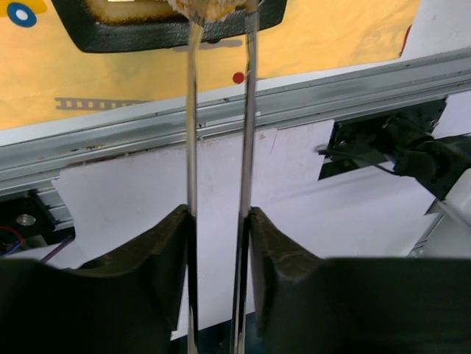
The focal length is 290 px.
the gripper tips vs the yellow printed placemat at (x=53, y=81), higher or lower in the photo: lower
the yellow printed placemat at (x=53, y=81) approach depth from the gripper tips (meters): 0.16
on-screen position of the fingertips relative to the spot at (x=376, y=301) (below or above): above
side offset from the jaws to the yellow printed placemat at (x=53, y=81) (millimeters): left: 164
